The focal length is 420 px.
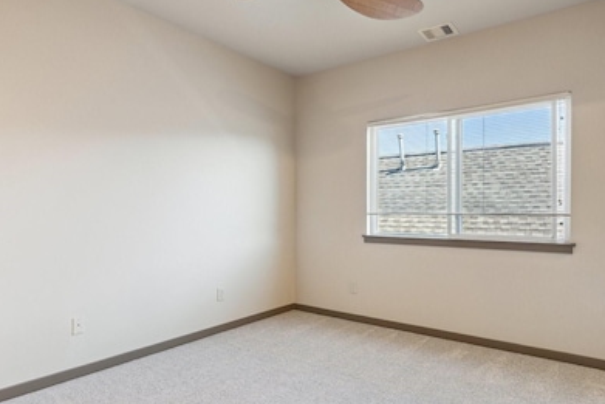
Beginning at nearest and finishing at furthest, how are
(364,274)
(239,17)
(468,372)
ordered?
(468,372) < (239,17) < (364,274)

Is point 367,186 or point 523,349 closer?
point 523,349

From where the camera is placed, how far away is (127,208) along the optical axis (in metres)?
3.29

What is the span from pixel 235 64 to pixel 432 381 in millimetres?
3210

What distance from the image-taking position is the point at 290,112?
185 inches

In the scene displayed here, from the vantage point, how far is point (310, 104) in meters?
4.62

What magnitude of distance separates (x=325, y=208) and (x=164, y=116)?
1823 mm

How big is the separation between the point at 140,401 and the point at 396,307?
2.28 meters

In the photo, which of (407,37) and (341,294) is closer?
(407,37)

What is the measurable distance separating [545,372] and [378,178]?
2187mm

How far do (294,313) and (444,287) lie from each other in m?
1.71

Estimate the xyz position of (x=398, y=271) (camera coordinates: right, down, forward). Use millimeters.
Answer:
(916, 656, 3914)

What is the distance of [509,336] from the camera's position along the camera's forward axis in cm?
321

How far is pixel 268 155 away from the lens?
444 centimetres

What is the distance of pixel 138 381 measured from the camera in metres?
2.88

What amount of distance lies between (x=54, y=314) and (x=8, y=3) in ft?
6.35

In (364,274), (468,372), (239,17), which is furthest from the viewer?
(364,274)

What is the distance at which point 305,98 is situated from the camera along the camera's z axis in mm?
4661

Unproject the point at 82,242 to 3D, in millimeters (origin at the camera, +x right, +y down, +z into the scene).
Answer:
(-1485, 276, 3032)

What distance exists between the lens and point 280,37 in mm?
3705

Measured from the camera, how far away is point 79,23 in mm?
3024

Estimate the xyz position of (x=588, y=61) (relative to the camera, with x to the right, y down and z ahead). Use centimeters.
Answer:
(206, -101, 287)
